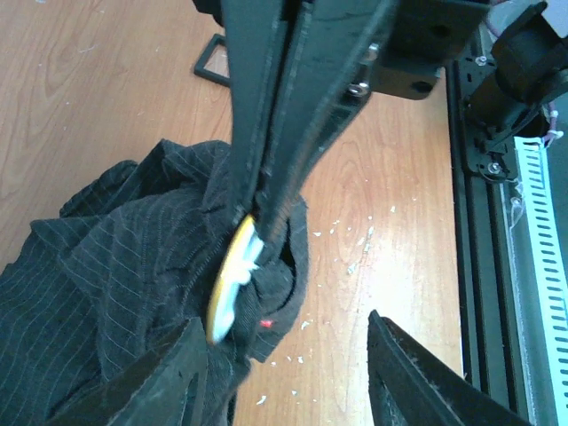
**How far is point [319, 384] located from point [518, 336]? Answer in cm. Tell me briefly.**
Taking depth into account, point [319, 384] and point [518, 336] are 22.7 centimeters apart.

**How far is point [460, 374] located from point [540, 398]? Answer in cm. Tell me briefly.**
Taking depth into account, point [460, 374] and point [540, 398] are 8.6 centimeters apart.

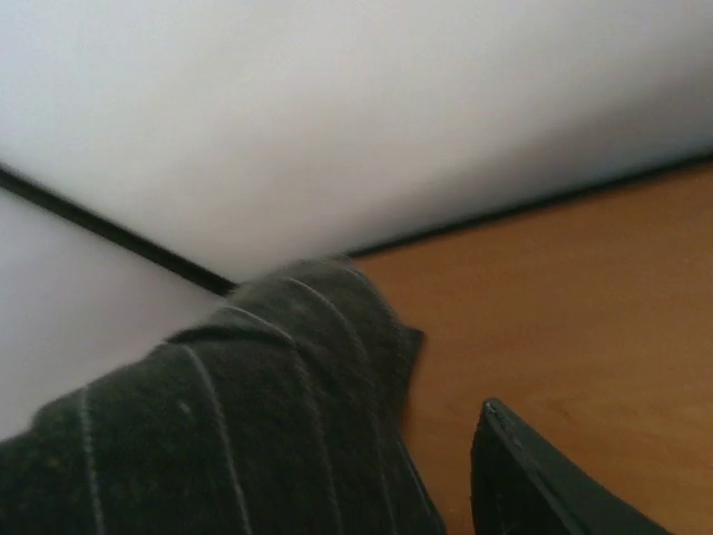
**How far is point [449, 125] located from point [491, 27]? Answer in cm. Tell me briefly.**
Taking depth into account, point [449, 125] and point [491, 27] are 10.3 centimeters apart.

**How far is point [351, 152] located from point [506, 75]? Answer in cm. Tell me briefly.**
Taking depth into account, point [351, 152] and point [506, 75] are 17.8 centimeters apart.

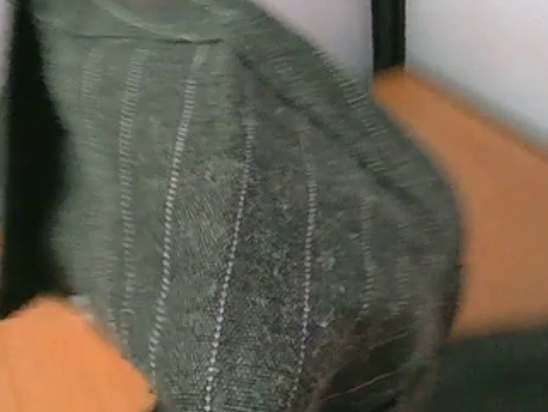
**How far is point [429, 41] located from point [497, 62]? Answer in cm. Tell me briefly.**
Taking depth into account, point [429, 41] and point [497, 62] are 11.1 centimeters apart.

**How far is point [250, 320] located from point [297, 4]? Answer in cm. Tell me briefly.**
Taking depth into account, point [250, 320] and point [297, 4] are 71.6 centimeters apart.

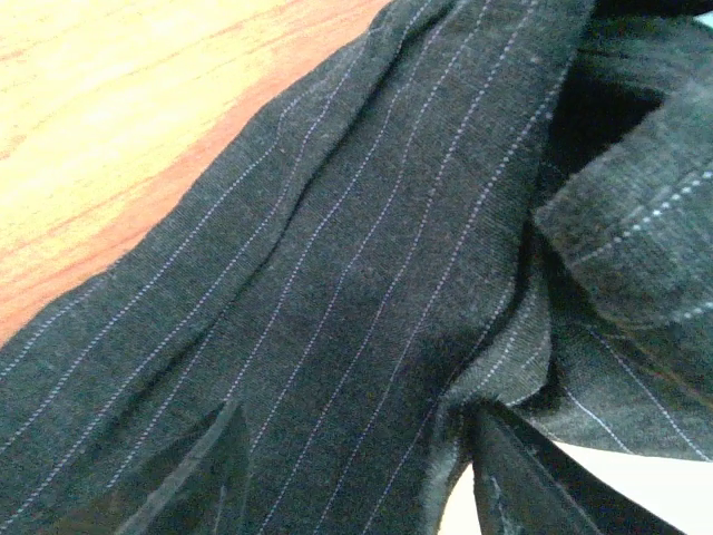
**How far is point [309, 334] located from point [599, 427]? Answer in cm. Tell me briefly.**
Taking depth into account, point [309, 334] and point [599, 427] are 6.6 centimeters apart.

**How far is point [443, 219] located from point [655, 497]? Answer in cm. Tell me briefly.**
Taking depth into account, point [443, 219] and point [655, 497] are 11.2 centimeters apart.

